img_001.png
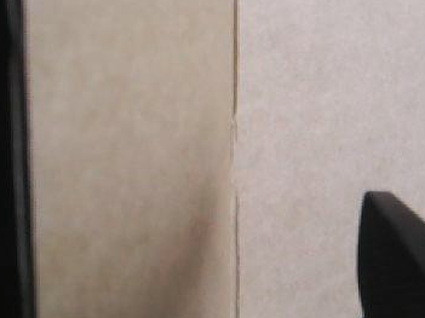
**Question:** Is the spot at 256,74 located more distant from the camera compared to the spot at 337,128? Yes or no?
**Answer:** no

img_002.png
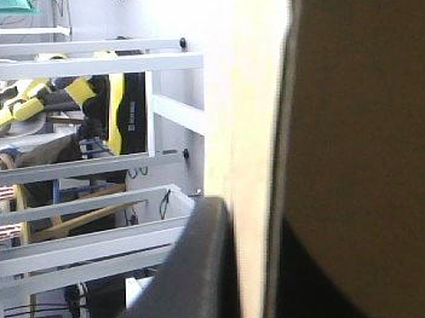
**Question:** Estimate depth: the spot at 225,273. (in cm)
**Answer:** I'd estimate 9.6 cm.

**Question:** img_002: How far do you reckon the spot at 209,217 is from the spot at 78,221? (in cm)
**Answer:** ~258.6 cm

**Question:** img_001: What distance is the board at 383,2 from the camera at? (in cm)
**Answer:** Roughly 19.8 cm.

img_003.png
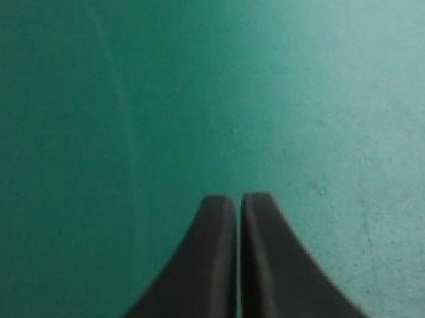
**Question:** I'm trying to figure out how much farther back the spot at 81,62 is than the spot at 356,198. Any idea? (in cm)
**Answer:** The spot at 81,62 is 8.1 cm farther back.

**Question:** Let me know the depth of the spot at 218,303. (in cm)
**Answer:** About 8.2 cm from the camera.

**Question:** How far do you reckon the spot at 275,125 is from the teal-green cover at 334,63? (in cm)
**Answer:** Just about 7.2 cm.

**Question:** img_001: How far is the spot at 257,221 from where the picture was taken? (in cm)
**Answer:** The depth is 19.3 cm.

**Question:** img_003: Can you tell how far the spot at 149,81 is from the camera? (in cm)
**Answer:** About 48.1 cm.

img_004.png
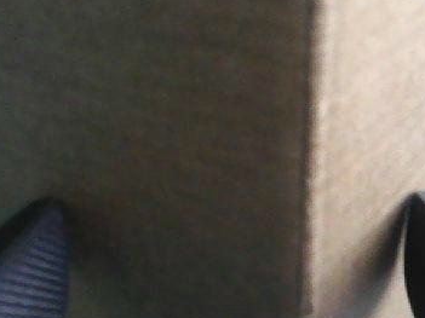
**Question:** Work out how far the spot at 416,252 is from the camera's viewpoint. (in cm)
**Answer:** Maybe 11.5 cm.

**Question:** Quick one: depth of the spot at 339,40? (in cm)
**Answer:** Approximately 7.5 cm.

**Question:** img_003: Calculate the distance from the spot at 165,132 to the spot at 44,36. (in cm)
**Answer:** Around 15.0 cm.

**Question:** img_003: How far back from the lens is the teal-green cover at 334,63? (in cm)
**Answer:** 46.6 cm or so.

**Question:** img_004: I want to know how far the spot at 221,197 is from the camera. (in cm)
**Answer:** Somewhere near 9.5 cm.

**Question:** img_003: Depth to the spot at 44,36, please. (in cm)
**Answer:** The spot at 44,36 sits about 51.6 cm away.

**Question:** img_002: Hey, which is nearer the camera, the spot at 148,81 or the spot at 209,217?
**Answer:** That's the spot at 209,217.

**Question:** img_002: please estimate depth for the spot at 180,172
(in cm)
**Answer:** Depth: 288.0 cm.

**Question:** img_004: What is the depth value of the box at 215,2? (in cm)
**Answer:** Roughly 7.7 cm from the viewpoint.

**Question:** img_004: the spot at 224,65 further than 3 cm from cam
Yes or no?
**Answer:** yes

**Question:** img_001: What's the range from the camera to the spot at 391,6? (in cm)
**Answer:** 20.1 cm, roughly.

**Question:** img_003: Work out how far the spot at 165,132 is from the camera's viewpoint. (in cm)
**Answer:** Maybe 46.0 cm.

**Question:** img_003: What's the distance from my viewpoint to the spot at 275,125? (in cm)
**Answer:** The spot at 275,125 sits about 45.0 cm away.

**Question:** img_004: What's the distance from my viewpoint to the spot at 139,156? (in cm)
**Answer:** Its depth is about 10.2 cm.

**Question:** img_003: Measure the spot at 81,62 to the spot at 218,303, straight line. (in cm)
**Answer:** Straight line: 44.2 cm.

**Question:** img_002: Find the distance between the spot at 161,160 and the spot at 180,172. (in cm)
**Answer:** Around 10.7 cm.

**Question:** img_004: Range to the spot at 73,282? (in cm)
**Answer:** Roughly 13.8 cm from the viewpoint.

